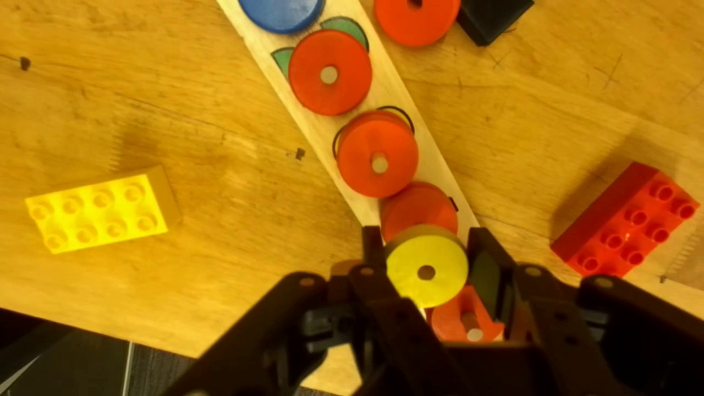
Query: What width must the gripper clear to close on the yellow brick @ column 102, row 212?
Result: 3.1 cm
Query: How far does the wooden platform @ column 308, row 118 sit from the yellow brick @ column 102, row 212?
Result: 11.3 cm
